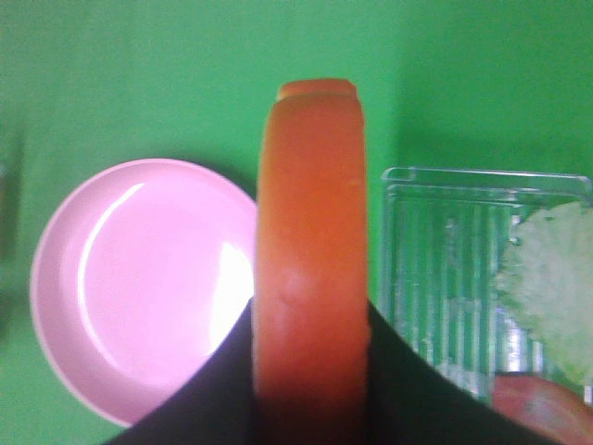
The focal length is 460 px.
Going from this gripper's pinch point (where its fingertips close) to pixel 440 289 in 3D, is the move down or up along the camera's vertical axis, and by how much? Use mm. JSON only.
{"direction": "down", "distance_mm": 33}

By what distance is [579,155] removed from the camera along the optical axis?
354 mm

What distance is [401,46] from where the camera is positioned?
0.376m

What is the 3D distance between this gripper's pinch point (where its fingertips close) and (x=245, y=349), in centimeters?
3.3

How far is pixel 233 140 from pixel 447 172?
6.93 inches

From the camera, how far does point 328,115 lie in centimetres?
8.2

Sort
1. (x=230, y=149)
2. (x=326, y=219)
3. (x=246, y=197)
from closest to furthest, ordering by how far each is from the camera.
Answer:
(x=326, y=219) → (x=246, y=197) → (x=230, y=149)

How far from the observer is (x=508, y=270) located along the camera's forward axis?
35.2cm

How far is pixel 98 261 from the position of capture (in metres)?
0.386

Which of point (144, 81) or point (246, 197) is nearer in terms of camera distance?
point (246, 197)

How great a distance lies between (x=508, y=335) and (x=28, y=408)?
398mm

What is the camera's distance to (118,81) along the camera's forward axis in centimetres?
40.5

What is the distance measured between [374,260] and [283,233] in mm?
302

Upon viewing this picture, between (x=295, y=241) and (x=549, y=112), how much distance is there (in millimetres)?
353

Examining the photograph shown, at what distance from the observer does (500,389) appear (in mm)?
341

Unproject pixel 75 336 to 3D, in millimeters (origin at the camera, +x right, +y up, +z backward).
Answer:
(-178, -105, -377)

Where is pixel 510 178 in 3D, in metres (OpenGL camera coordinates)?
(0.163, 0.021, -0.356)

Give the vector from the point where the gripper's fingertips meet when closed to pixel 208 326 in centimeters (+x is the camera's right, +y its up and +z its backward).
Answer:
(-7.1, -6.5, -25.3)

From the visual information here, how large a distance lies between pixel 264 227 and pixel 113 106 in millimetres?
372

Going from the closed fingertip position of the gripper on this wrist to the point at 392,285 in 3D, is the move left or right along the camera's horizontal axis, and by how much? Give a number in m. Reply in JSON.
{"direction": "right", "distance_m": 0.075}

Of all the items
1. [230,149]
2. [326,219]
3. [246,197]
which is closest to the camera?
[326,219]

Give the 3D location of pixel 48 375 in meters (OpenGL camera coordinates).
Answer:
(-0.211, -0.144, -0.398)

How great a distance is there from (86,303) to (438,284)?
0.284 metres

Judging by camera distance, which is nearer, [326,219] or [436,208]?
[326,219]

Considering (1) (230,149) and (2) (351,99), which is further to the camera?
(1) (230,149)

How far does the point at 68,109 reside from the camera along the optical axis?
40.9 centimetres

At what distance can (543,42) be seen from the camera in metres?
0.363
